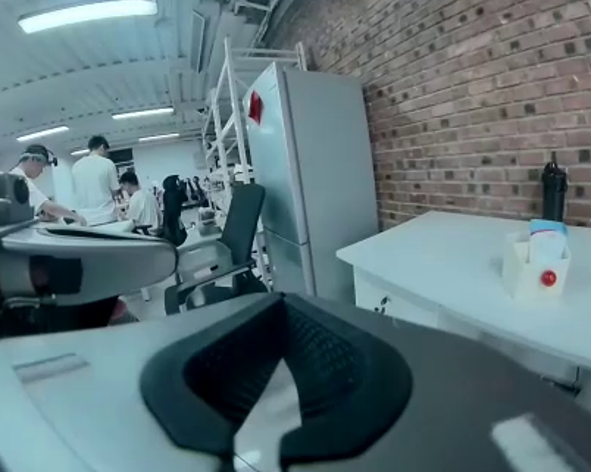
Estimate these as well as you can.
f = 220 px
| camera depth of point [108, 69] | 6.4 ft |
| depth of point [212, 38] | 5.6 ft |
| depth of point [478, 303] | 1.2 ft |
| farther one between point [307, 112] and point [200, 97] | point [200, 97] |
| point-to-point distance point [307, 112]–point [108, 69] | 11.0 ft |
